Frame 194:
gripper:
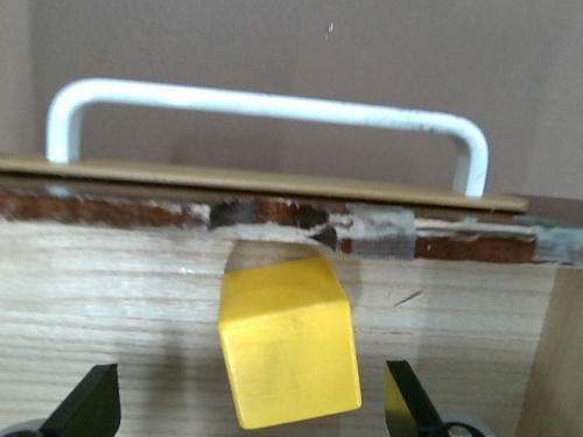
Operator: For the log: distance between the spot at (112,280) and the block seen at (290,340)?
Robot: 9.3 cm
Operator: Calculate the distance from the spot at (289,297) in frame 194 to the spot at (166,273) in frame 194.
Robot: About 6.6 cm.
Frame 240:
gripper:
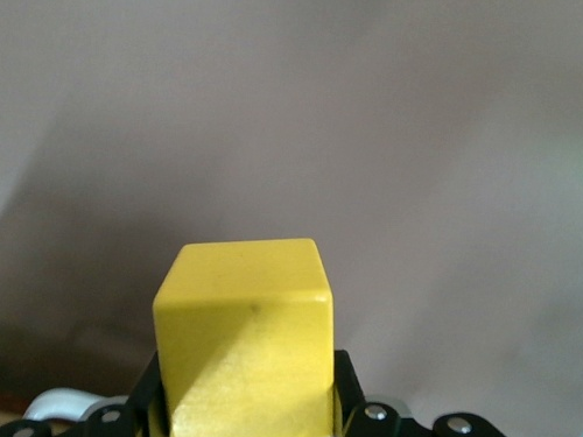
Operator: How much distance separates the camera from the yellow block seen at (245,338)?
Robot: Somewhere near 12.6 cm.
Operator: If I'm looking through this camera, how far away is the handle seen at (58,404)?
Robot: Its depth is about 25.6 cm.
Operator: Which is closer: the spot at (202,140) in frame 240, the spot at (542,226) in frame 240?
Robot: That's the spot at (202,140) in frame 240.
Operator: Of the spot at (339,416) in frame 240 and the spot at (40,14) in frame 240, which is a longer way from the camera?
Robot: The spot at (40,14) in frame 240 is further away.
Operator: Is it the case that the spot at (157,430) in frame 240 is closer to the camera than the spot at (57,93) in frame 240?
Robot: Yes.
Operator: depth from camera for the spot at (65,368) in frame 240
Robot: Around 41.1 cm.
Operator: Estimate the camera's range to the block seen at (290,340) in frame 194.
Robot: Approximately 16.6 cm.
